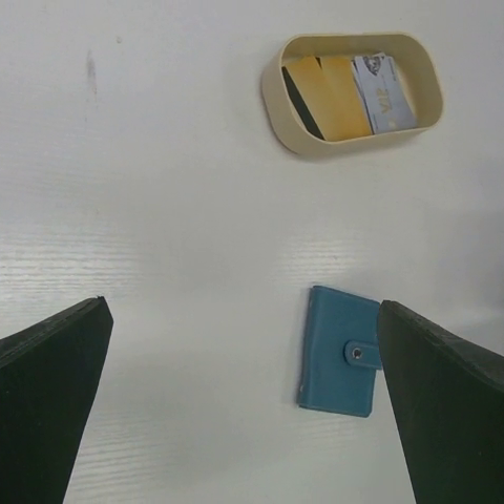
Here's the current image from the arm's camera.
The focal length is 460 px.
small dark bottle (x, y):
not in view
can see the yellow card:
true
